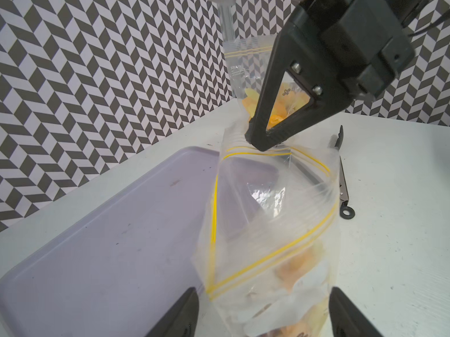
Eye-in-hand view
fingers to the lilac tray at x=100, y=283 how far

About 10.6 in

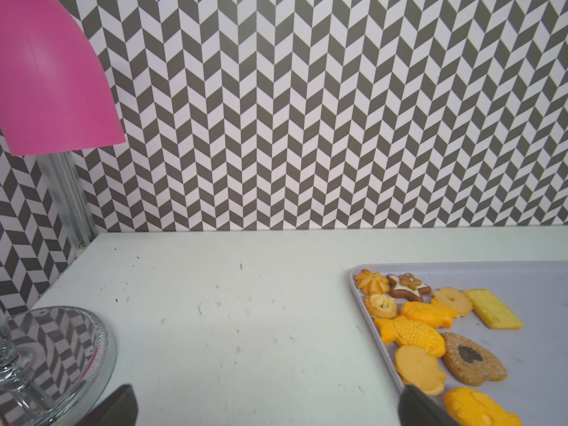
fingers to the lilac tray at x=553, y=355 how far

About 13.9 in

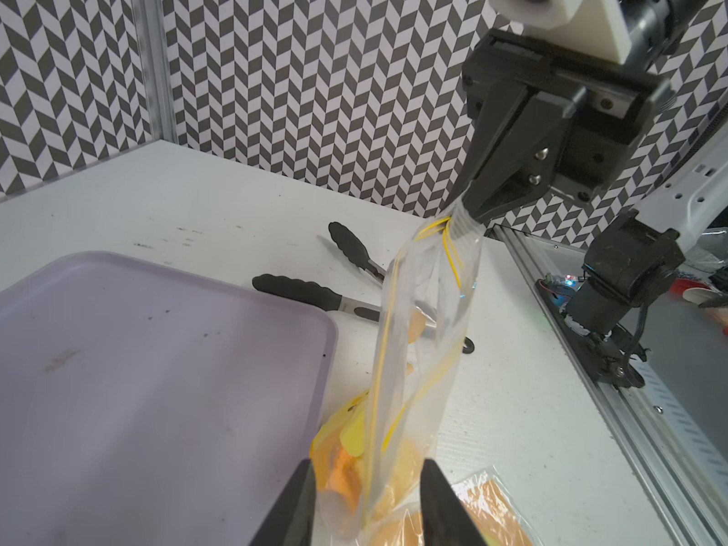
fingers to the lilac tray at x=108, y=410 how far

About 8.3 in

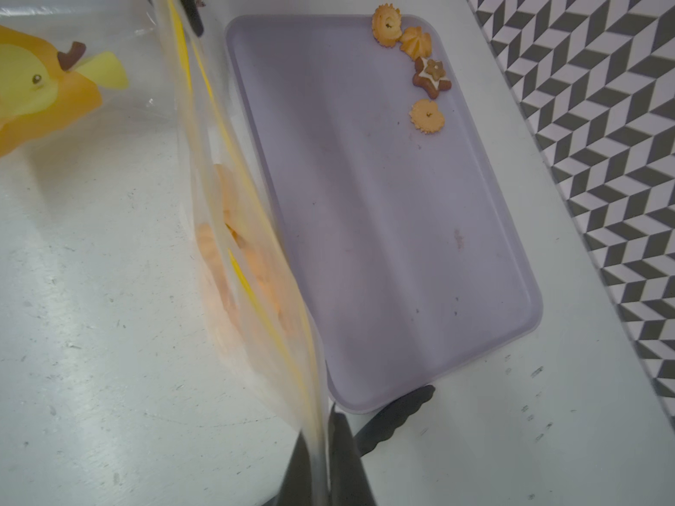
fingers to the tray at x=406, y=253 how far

About 10.7 in

